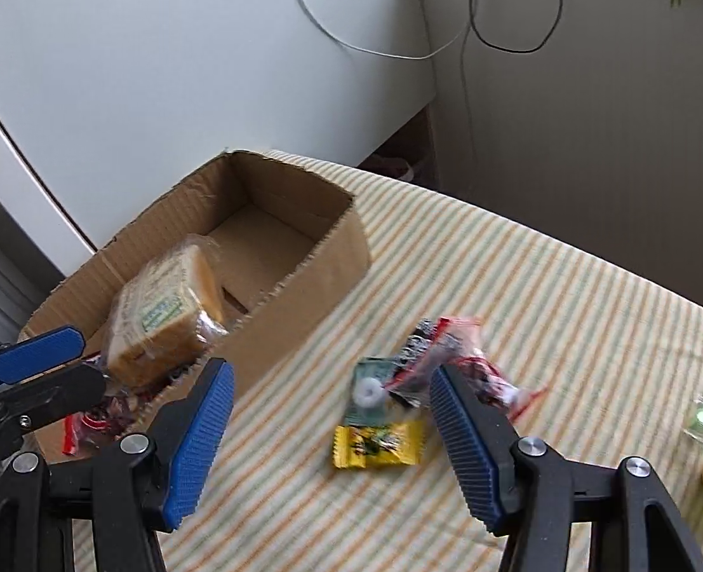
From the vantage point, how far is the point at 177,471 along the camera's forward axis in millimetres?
70

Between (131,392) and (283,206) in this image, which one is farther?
(283,206)

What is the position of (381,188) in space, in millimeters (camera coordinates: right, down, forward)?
(27, -85, 334)

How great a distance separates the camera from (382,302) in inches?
10.35

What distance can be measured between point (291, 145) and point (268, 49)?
0.427ft

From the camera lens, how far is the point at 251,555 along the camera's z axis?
172 mm

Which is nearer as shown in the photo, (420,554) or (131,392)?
(420,554)

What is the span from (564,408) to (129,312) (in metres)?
0.279

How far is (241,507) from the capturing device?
0.628ft

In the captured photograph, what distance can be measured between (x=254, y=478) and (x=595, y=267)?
261 mm

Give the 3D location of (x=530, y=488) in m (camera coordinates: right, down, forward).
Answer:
(0.036, 0.041, 0.065)

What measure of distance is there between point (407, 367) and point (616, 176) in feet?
1.776

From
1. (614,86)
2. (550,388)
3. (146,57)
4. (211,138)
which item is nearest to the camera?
(550,388)

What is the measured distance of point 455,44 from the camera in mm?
547

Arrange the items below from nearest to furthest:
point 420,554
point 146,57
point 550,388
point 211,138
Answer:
point 420,554
point 550,388
point 146,57
point 211,138

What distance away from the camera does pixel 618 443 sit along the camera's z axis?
167mm

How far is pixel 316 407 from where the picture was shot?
8.92 inches

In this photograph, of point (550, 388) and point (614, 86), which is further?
point (614, 86)

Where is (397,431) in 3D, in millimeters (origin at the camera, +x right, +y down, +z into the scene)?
(26, 79, 201)

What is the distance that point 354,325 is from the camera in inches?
10.13

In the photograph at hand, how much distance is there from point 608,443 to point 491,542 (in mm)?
83

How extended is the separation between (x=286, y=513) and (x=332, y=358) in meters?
0.101

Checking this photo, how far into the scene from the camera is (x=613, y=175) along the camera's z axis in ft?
1.687
